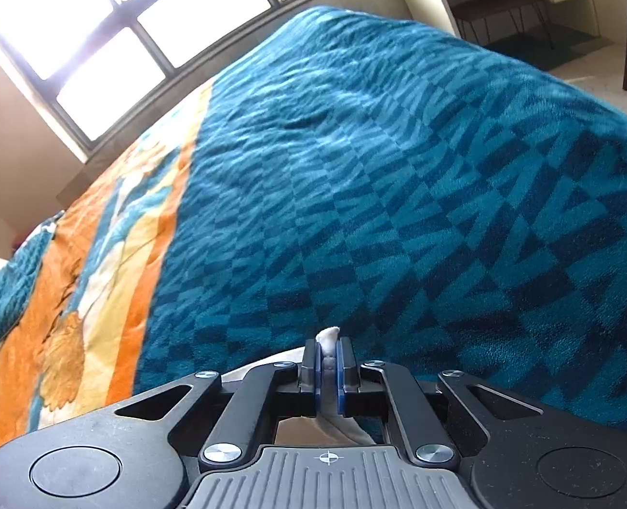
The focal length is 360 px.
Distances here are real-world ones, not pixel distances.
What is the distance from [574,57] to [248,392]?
1871mm

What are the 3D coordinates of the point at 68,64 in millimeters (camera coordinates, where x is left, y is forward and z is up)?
(1344, 1404, 1039)

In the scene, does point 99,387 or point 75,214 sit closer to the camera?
point 99,387

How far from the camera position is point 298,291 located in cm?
22.6

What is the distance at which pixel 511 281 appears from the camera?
0.471ft

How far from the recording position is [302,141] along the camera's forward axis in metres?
0.39

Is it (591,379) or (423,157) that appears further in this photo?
(423,157)

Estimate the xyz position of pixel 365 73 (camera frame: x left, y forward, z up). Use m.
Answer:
(-0.062, 0.409, 0.228)

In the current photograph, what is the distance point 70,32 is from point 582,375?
2.23 meters

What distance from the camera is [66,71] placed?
1.42 meters

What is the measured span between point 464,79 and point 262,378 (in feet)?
0.83

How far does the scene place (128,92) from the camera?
5.354 feet

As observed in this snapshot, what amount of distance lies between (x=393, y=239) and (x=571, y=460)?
0.17 m

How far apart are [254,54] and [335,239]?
0.93 meters

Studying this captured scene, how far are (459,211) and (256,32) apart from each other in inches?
66.58

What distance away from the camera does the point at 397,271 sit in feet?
0.62

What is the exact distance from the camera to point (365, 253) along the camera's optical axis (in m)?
0.21

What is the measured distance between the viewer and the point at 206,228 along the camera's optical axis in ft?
1.22

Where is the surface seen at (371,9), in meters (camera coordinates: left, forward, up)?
(-0.262, 1.425, 1.185)

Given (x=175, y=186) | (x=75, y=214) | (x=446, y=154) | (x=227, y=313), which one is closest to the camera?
(x=446, y=154)

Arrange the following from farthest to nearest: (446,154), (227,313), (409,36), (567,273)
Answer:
(409,36) > (227,313) > (446,154) > (567,273)

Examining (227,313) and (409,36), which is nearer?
(227,313)

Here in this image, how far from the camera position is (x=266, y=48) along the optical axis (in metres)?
0.90
